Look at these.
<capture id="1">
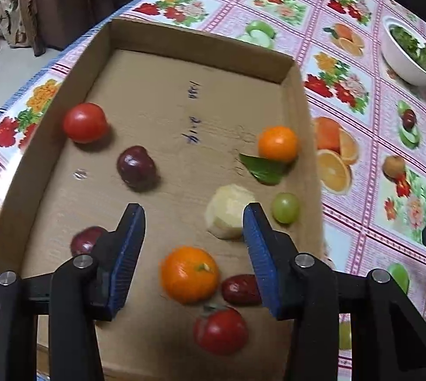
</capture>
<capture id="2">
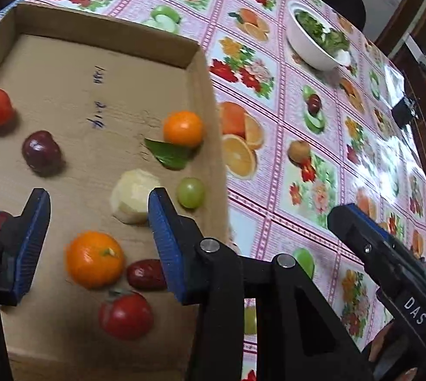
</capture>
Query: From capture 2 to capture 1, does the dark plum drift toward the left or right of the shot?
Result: Right
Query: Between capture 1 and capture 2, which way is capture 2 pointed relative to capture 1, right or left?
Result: Right
